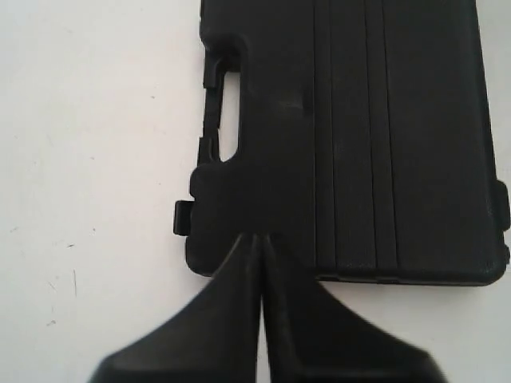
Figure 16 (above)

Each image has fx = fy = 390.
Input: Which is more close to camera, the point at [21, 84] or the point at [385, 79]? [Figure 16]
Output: the point at [385, 79]
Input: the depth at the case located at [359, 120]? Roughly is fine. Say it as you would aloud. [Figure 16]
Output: eleven inches
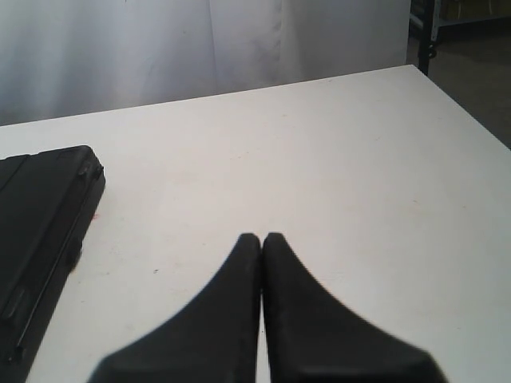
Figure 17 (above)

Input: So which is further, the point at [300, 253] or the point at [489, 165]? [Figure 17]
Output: the point at [489, 165]
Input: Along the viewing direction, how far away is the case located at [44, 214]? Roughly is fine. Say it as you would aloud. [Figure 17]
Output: fourteen inches
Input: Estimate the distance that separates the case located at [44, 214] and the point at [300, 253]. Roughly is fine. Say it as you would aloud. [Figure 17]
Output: nine inches
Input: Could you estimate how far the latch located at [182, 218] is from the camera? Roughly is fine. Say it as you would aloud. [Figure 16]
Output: twelve inches
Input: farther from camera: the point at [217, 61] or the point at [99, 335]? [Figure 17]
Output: the point at [217, 61]
